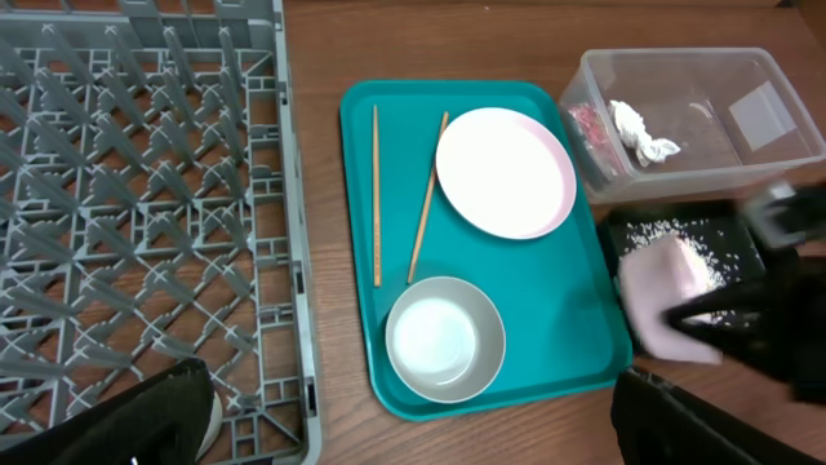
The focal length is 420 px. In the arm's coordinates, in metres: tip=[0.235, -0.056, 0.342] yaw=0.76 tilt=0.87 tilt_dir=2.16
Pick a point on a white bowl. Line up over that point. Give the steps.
White bowl: at (445, 328)
Spot straight below the gripper: (339, 402)
Error right in the picture ≈ 0.108 m
Error up in the picture ≈ 0.076 m
Picture right, in the arm's axes = (cos(yaw), sin(yaw)) = (cos(0.76), sin(0.76)) = (0.725, 0.689)
Picture up, in the arm's axes = (-sin(yaw), cos(yaw)) = (-0.689, 0.725)
Move = error right * picture right + error up * picture up = 0.108 * (0.725, 0.689) + 0.076 * (-0.689, 0.725) = (0.026, 0.130) m
Goal = tip + move = (0.235, -0.056) + (0.026, 0.130) = (0.261, 0.074) m
Length of the move = sqrt(0.026^2 + 0.130^2) = 0.133 m
Lined up to begin with (within 0.02 m)? 0.133 >= 0.02, so no
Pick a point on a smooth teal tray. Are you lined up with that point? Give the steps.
Smooth teal tray: at (540, 275)
Spot straight below the gripper: (339, 402)
Error right in the picture ≈ 0.228 m
Error up in the picture ≈ 0.145 m
Picture right, in the arm's axes = (cos(yaw), sin(yaw)) = (cos(0.76), sin(0.76)) = (0.725, 0.689)
Picture up, in the arm's axes = (-sin(yaw), cos(yaw)) = (-0.689, 0.725)
Move = error right * picture right + error up * picture up = 0.228 * (0.725, 0.689) + 0.145 * (-0.689, 0.725) = (0.065, 0.262) m
Goal = tip + move = (0.235, -0.056) + (0.065, 0.262) = (0.300, 0.206) m
Length of the move = sqrt(0.065^2 + 0.262^2) = 0.270 m
Lined up (within 0.02 m)? 0.270 >= 0.02, so no
